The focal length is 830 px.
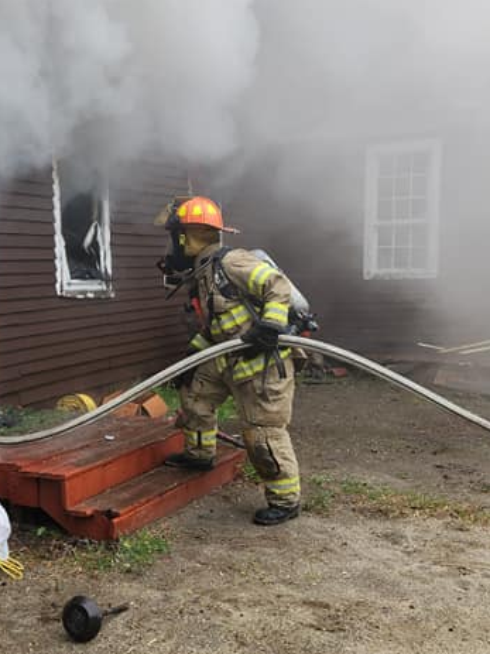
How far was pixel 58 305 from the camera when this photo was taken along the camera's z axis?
7.24 meters

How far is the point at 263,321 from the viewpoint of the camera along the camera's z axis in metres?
4.38

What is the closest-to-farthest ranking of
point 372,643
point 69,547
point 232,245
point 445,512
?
point 372,643 < point 69,547 < point 445,512 < point 232,245

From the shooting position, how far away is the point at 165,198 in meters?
8.87

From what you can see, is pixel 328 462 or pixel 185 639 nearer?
pixel 185 639

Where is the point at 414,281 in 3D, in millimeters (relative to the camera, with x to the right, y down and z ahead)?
(2146, -554, 10887)

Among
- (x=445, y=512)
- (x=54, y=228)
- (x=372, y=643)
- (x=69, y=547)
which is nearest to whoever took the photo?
(x=372, y=643)

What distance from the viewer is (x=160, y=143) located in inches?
316

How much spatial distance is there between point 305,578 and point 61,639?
1203mm

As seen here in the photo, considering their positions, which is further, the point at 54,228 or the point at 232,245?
the point at 232,245

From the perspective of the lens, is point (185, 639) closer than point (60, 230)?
Yes

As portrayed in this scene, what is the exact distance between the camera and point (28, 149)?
6.32 m

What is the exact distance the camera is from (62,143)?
691 centimetres

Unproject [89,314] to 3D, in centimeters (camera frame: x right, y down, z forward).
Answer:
(-145, -11, 767)

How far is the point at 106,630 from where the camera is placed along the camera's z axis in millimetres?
3165

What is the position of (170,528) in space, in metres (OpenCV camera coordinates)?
(-0.41, 1.10, 4.40)

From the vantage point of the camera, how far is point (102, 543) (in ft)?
13.4

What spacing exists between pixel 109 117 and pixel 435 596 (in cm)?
492

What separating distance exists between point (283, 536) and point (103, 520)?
0.97 metres

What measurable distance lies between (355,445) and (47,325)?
9.18 feet

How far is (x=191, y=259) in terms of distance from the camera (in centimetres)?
511

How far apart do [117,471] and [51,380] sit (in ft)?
8.97

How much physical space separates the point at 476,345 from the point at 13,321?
19.2 ft
